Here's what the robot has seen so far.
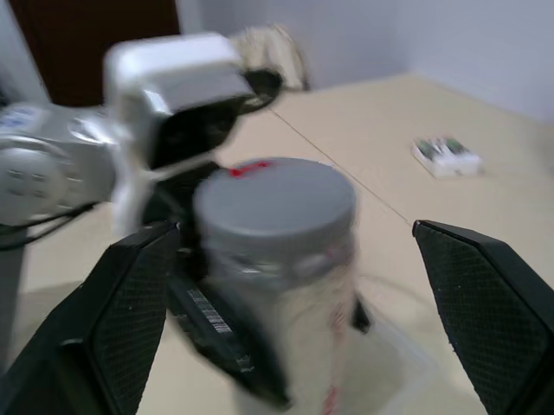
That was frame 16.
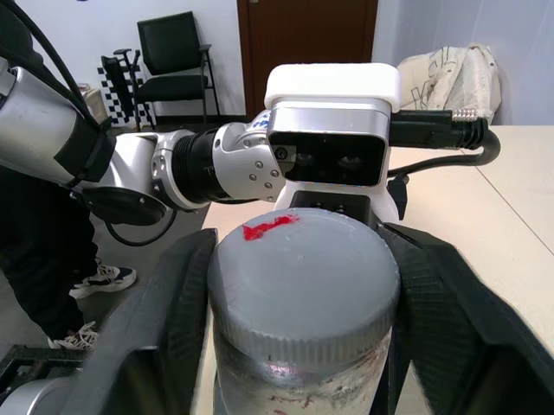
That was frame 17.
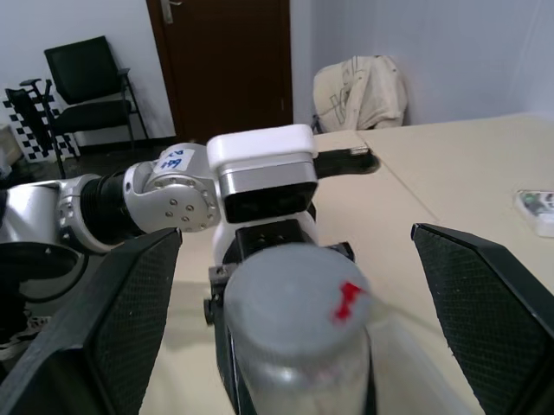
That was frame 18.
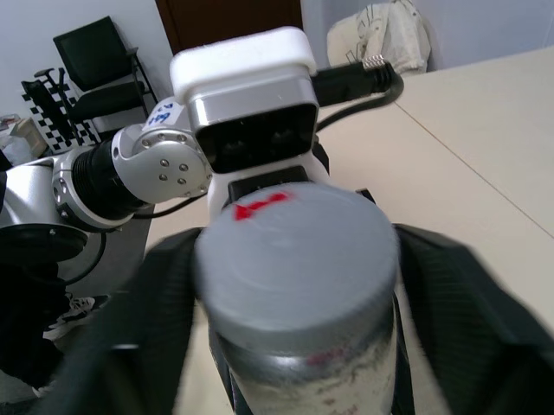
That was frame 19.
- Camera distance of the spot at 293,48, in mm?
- 103 millimetres
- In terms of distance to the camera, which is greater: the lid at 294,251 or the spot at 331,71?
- The spot at 331,71
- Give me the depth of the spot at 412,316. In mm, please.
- 86 millimetres
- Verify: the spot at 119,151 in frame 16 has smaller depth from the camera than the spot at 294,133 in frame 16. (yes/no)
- Yes
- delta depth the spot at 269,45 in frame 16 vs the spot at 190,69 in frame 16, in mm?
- 1022 millimetres
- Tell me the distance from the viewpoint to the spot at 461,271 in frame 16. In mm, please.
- 79 millimetres
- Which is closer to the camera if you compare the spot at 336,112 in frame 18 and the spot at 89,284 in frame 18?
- The spot at 89,284 in frame 18
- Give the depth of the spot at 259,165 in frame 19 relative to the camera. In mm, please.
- 130 millimetres
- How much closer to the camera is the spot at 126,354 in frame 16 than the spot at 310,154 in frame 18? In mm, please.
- 78 millimetres
